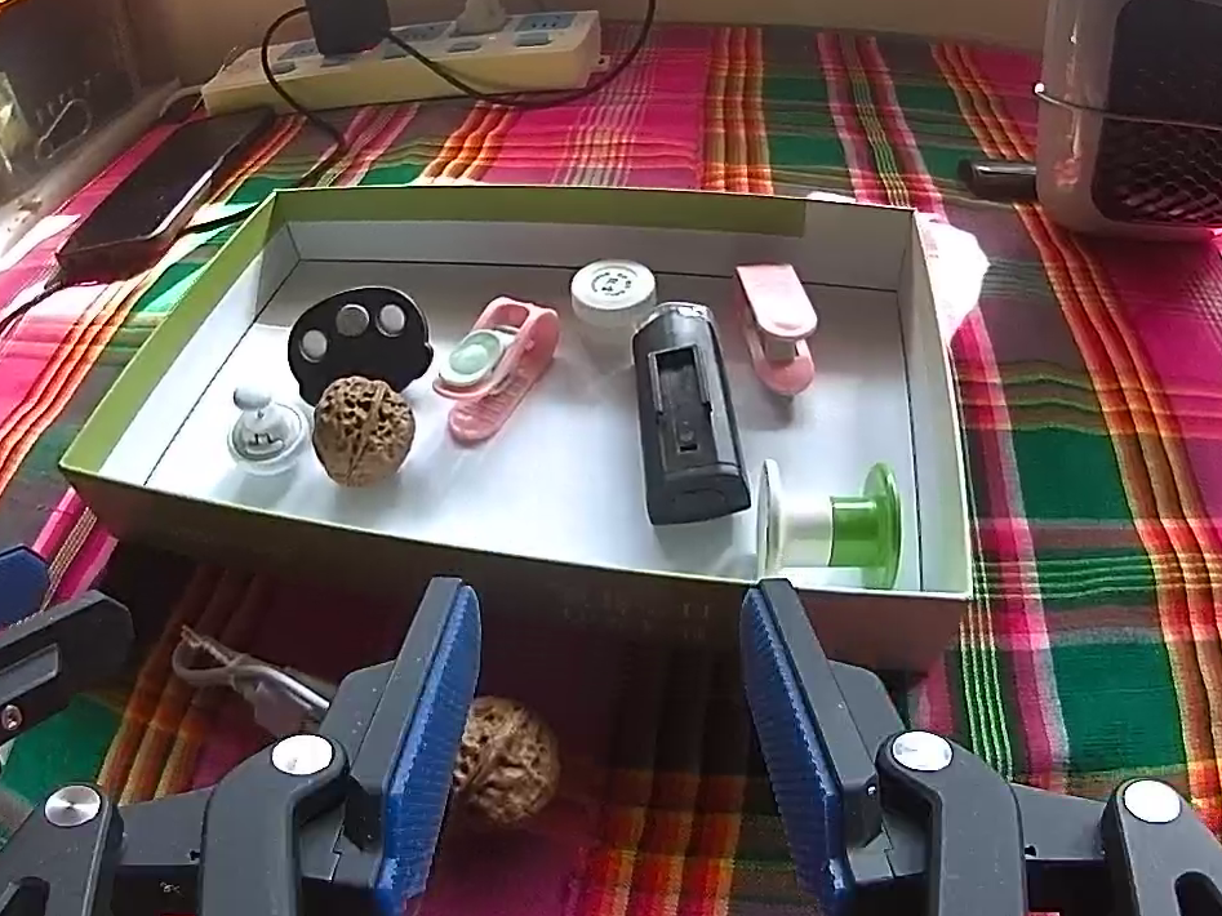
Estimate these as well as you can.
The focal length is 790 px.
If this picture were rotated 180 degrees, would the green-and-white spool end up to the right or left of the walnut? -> left
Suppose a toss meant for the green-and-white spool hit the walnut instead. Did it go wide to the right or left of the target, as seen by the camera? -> left
